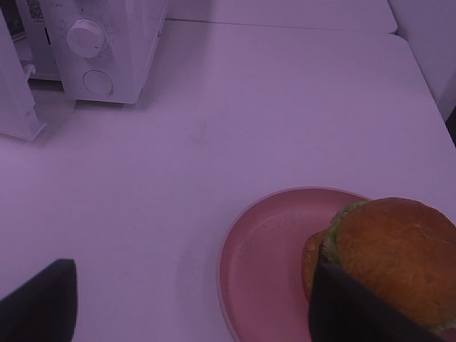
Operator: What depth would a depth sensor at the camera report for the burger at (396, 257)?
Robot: 27.8 cm
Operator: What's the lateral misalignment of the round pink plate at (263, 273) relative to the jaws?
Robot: 6.5 cm to the right
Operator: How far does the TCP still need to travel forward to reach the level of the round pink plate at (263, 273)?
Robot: 21.7 cm
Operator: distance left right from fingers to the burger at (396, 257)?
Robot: 13.5 cm to the right
